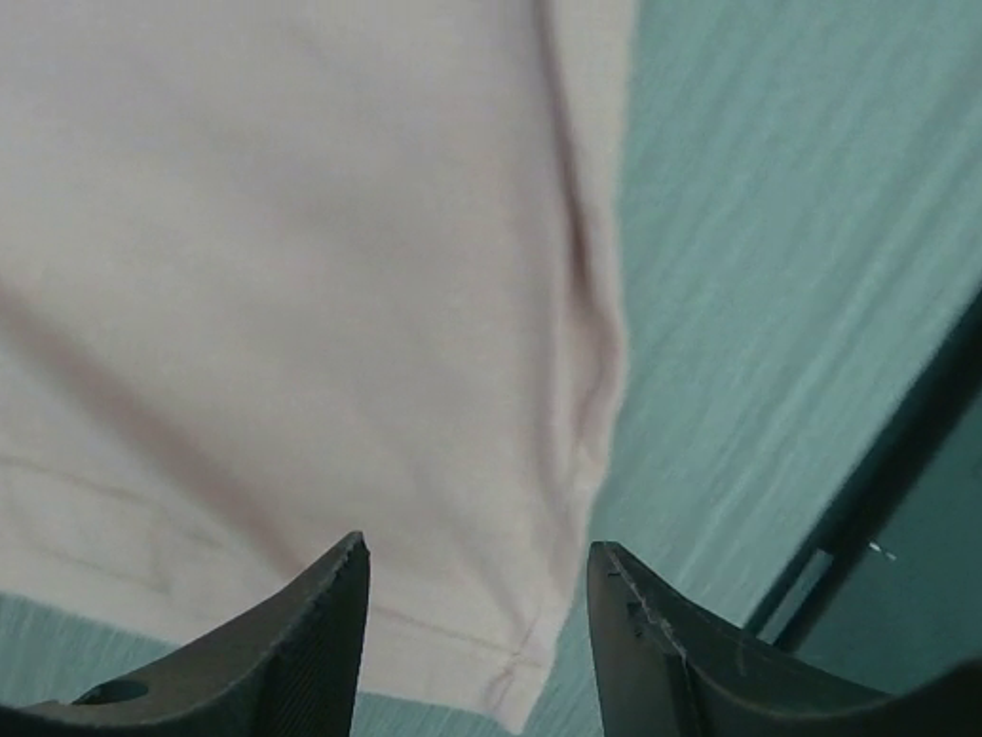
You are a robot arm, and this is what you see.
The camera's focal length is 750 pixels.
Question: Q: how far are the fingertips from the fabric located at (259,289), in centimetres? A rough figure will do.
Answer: 11 centimeters

